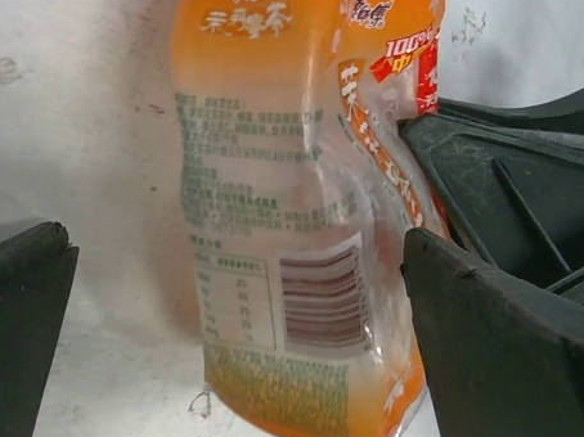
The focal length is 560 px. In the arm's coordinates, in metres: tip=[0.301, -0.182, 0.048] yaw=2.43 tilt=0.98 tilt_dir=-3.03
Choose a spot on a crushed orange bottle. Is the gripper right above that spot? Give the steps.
Crushed orange bottle: pixel (297, 179)
Going straight down, the gripper lands at: (233, 235)
Error right in the image ≈ -0.003 m
Error up in the image ≈ 0.020 m
Image right, in the arm's axes = (cos(yaw), sin(yaw)) = (cos(2.43), sin(2.43)) = (-0.757, 0.653)
Image up, in the arm's axes = (-sin(yaw), cos(yaw)) = (-0.653, -0.757)
Move = error right · image right + error up · image up = -0.003 · (-0.757, 0.653) + 0.020 · (-0.653, -0.757) = (-0.011, -0.017) m
Target = tip + move = (0.301, -0.182) + (-0.011, -0.017) = (0.290, -0.199) m
Distance to move = √((-0.011)² + (-0.017)²) = 0.02025 m
Lined up (within 0.02 m)? 0.02025 ≥ 0.02, so no
